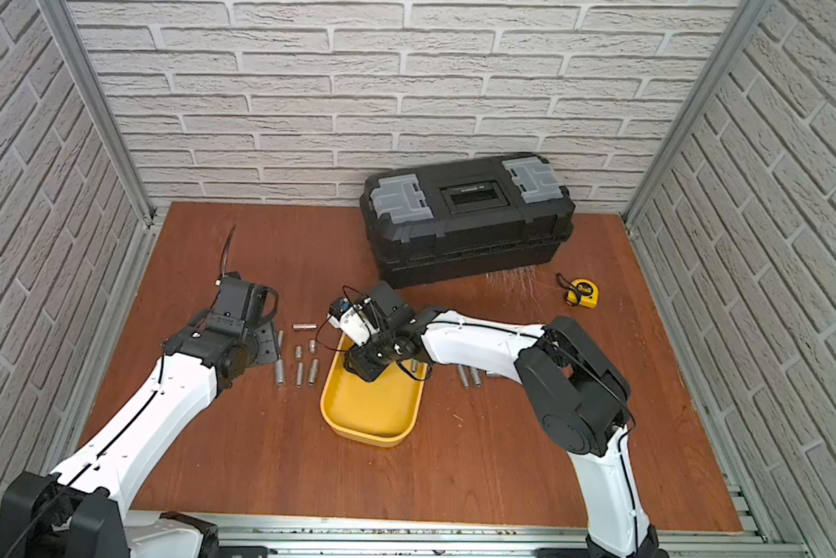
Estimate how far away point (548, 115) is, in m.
1.072
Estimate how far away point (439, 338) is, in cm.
68.9
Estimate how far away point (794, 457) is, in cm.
80.1
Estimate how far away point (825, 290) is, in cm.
74.4
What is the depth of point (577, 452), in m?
0.556
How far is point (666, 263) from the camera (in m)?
1.140
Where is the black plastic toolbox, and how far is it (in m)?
(450, 221), 0.985 m
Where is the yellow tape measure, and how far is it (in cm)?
(583, 293), 106.1 cm
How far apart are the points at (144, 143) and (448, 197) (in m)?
0.673
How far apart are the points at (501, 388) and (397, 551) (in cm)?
33.8
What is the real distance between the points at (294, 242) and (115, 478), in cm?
77.6
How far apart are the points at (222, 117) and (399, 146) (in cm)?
38.4
